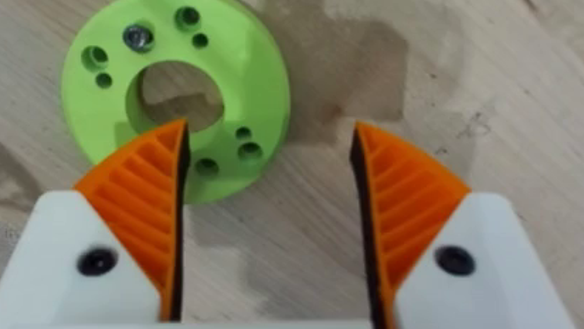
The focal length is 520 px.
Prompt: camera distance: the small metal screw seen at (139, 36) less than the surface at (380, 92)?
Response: yep

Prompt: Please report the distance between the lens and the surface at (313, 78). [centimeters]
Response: I'd say 21.5 centimeters.

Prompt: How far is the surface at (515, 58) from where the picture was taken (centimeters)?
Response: 21.5 centimeters or so.

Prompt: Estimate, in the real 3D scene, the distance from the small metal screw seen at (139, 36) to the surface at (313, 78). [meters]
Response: Estimated: 0.073 meters.

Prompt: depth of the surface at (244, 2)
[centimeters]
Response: Approximately 19.9 centimeters.

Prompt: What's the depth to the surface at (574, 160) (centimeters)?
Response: It's about 23.7 centimeters away.

